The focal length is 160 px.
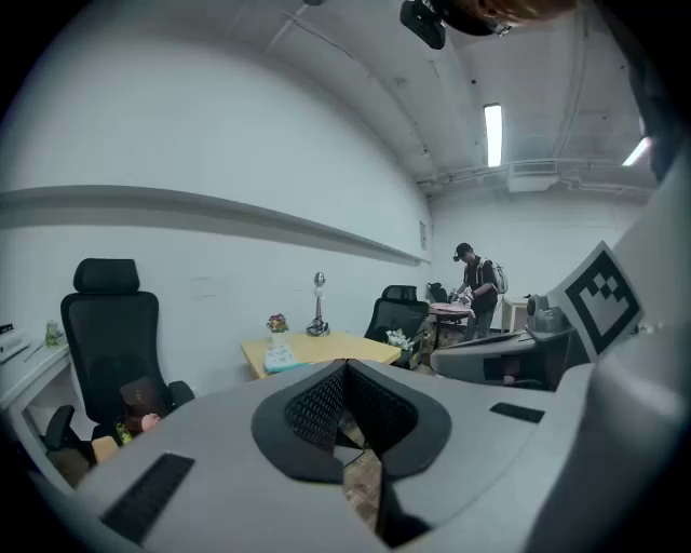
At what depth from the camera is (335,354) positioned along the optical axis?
68.5cm

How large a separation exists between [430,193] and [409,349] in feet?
12.575

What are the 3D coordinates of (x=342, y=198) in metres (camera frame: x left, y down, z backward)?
(0.020, -0.705, -1.366)

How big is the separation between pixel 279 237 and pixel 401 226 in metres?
1.787

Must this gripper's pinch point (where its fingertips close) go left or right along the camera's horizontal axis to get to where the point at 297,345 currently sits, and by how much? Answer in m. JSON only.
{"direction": "left", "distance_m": 0.256}

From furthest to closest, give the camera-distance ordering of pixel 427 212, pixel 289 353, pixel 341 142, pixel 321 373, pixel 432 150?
pixel 427 212, pixel 432 150, pixel 341 142, pixel 289 353, pixel 321 373

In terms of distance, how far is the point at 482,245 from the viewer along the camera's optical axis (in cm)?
285.8

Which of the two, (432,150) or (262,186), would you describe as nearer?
(262,186)

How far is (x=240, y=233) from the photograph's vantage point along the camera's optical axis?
90.3cm

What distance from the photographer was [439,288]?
129.62 inches

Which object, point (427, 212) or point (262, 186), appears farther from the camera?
point (427, 212)

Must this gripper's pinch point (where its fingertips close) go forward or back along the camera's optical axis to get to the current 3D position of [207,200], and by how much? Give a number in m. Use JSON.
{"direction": "forward", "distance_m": 0.559}

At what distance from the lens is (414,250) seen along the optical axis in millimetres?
2594

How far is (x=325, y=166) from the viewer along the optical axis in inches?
47.94

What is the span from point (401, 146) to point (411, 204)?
999 millimetres

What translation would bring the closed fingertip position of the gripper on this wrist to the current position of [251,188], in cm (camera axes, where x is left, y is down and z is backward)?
(55.2, -56.8, -69.0)

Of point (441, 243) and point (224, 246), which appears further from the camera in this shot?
point (441, 243)

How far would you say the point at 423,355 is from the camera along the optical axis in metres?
2.157

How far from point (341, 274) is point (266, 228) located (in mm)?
803

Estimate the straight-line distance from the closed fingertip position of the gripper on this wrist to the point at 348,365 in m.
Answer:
0.012

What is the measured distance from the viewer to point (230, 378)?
0.815 m

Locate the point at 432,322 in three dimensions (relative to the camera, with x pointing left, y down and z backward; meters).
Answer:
(-1.775, 0.922, -3.016)

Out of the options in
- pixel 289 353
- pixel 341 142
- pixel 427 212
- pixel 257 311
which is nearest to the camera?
pixel 289 353

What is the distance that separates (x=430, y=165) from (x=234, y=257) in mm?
3353

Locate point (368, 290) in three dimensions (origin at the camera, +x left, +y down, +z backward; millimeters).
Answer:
(-277, 151, -1884)

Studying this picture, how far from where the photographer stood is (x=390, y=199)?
6.689 feet

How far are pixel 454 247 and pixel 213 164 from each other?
4.081 metres
